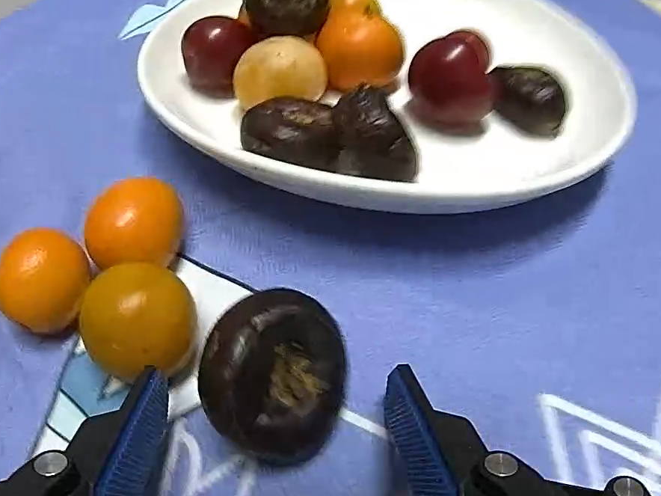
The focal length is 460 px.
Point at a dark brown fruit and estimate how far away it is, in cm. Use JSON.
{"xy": [274, 357], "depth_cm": 11.2}
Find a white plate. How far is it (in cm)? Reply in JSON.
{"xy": [498, 167], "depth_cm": 17.6}
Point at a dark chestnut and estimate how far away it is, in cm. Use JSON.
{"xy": [294, 131], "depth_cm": 16.4}
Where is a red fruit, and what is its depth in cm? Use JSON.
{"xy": [215, 43], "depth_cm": 20.1}
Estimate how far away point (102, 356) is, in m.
0.126
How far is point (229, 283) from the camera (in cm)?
16.2
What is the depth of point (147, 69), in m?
0.198
